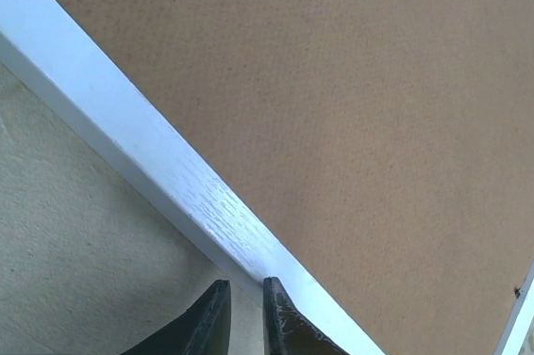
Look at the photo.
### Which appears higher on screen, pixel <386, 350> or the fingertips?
the fingertips

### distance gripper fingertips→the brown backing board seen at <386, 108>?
roughly 12.1 centimeters

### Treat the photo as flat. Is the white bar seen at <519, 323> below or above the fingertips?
below

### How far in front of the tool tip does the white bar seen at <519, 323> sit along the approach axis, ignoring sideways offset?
roughly 4.6 centimeters

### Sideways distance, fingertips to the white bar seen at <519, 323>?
right 17.4 centimeters

